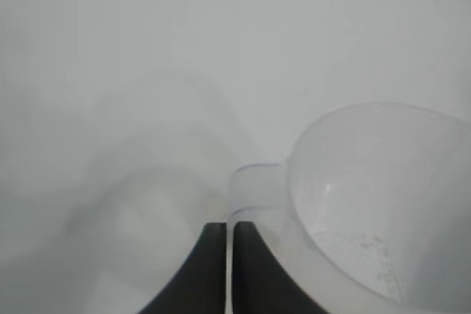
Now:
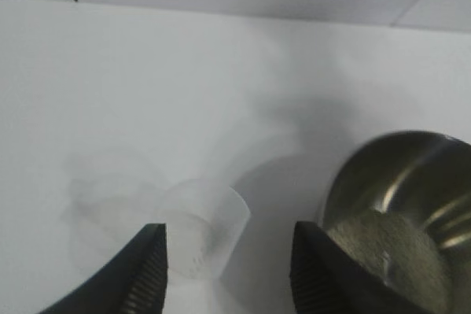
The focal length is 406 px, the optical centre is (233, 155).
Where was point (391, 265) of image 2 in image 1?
out of view
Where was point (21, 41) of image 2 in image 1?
[165, 12]
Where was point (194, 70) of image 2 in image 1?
[370, 45]
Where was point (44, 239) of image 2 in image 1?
[172, 251]
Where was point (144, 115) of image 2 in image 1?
[302, 101]
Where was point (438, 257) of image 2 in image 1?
out of view
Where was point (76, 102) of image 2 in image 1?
[221, 83]
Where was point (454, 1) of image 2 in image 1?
out of view
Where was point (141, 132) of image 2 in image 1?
[297, 123]
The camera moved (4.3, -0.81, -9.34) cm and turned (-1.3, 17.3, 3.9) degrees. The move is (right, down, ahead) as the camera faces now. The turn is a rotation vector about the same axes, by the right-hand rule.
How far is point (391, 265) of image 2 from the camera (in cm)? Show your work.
Match in image 1: out of view, so can't triangulate
Depth by eye ≈ 38.3 cm
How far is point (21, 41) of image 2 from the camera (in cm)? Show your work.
Match in image 1: (165, 12)
Lens distortion: small
With the camera's turn undone = (165, 12) rotated by (1.3, -17.3, -3.9) degrees = (15, -5)
Parallax in y = -5 − 41 = -46 px
Pixels from centre = -5 − 155 = -160 px
Depth = (focal length × move down − pixels from centre × move ahead) / parallax = (406 × (-0.81) − (-160) × (-9.34)) / (-46) = (-328.86 − 1494.4) / (-46) = -1823.26 / (-46) = 39.6 cm
